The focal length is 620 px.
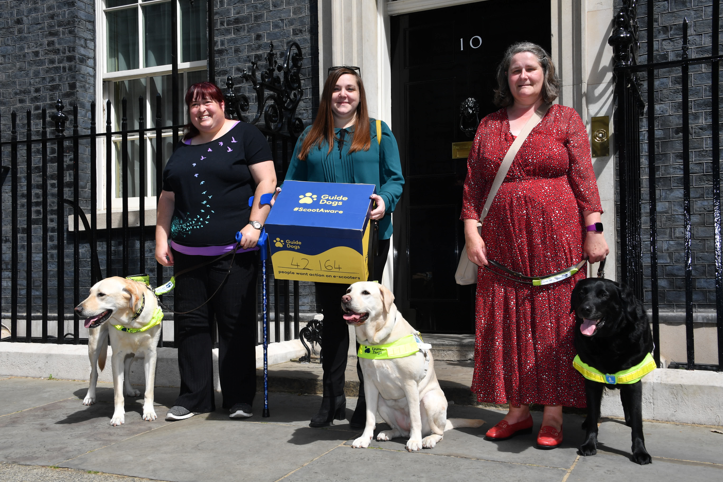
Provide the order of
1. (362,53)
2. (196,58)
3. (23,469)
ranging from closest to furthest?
1. (23,469)
2. (362,53)
3. (196,58)

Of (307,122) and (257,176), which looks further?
(307,122)

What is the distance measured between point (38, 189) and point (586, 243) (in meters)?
5.52

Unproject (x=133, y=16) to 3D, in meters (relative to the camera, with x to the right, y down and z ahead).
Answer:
(-2.38, -2.34, 6.45)

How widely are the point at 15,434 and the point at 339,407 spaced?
5.94ft

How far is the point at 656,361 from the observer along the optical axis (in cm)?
371

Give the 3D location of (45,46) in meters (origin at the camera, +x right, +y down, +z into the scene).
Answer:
(-3.26, -2.00, 6.38)

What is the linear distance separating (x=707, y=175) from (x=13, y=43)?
260 inches

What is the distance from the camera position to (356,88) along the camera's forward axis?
3351mm

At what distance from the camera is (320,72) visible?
518cm

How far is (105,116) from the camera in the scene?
652 cm

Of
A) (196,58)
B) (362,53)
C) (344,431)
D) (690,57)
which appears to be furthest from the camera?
(196,58)

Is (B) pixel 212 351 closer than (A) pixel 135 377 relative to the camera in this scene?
Yes

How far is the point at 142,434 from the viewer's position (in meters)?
3.41

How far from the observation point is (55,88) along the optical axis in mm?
6350

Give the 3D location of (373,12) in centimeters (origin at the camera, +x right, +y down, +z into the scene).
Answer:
(10, -190, 514)

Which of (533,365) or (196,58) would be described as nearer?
(533,365)

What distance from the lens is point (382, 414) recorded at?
320 cm

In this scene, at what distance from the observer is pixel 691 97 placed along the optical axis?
4.21m

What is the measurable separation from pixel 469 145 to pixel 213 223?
2.32 metres

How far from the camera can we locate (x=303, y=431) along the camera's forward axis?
3.40m

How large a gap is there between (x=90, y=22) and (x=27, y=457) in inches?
192

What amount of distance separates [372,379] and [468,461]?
0.59m
